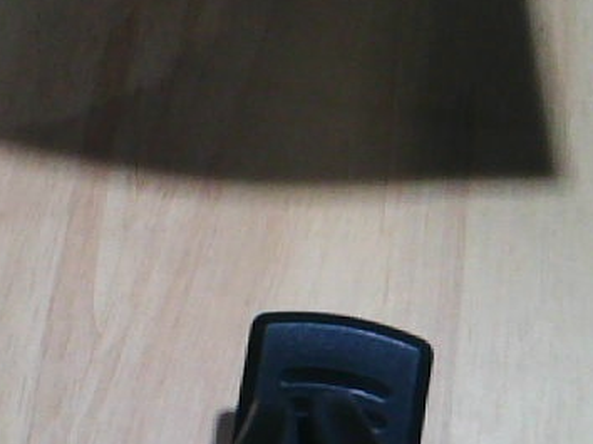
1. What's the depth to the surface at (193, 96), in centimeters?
Approximately 27.1 centimeters.
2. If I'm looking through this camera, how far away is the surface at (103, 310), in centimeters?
Approximately 23.7 centimeters.
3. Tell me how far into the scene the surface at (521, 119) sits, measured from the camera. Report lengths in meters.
Approximately 0.267 meters.
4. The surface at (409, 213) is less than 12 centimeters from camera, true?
Nope.
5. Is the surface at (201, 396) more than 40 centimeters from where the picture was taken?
Nope.
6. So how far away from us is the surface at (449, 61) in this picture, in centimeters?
Approximately 27.8 centimeters.
